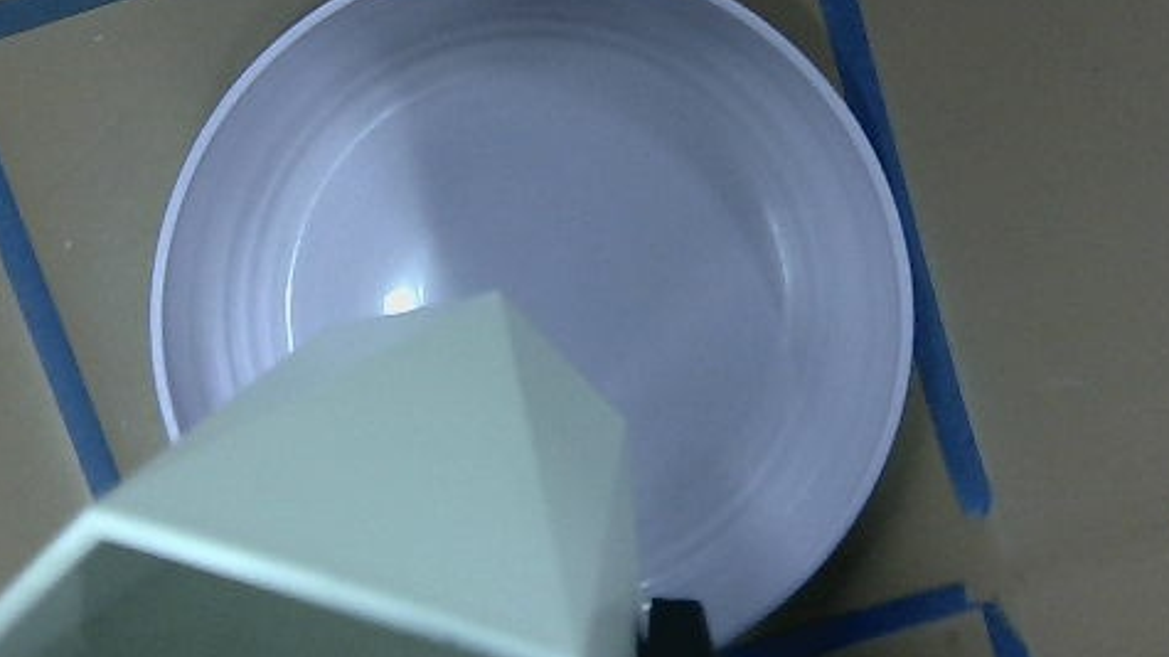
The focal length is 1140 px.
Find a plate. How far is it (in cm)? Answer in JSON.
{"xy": [562, 126], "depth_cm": 31.1}
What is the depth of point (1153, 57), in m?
0.310
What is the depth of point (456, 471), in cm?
17.6
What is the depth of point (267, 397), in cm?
22.4
